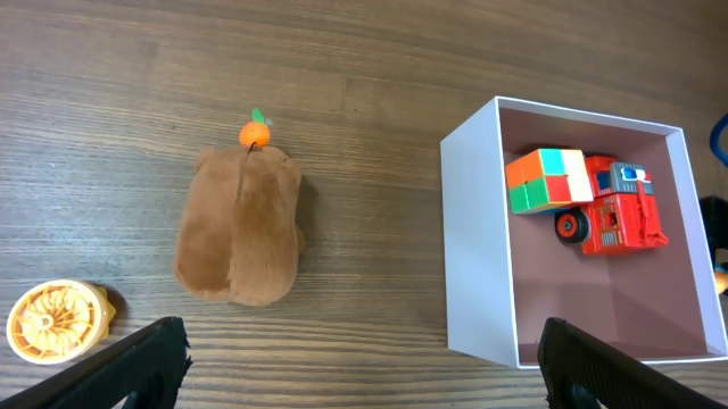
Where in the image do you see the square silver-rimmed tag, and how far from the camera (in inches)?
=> I don't see any square silver-rimmed tag in this image.
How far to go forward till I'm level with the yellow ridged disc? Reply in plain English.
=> Along the tool axis, the yellow ridged disc sits beyond the tool tip by 3.9 inches.
